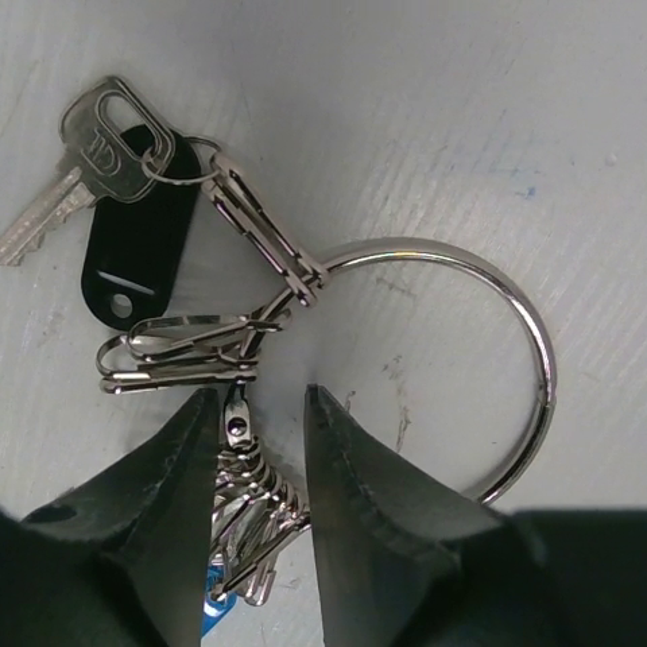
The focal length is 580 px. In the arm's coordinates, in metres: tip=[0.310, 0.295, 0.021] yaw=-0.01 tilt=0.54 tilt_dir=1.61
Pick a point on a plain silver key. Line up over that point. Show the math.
Plain silver key: at (103, 162)
Where the gripper would land: (260, 393)
Offset right in the picture ≈ -0.035 m
Offset up in the picture ≈ 0.059 m
Picture right, in the arm's axes = (cos(yaw), sin(yaw)) = (cos(-0.01), sin(-0.01)) = (1.000, -0.010)
Picture up, in the arm's axes = (-sin(yaw), cos(yaw)) = (0.010, 1.000)
Move = offset right * picture right + offset up * picture up = -0.035 * (1.000, -0.010) + 0.059 * (0.010, 1.000) = (-0.034, 0.059) m
New position = tip + move = (0.310, 0.295) + (-0.034, 0.059) = (0.276, 0.354) m
Distance to move = sqrt((-0.034)^2 + 0.059^2) = 0.068 m
Lined up before moving (within 0.02 m)? 0.068 >= 0.02, so no
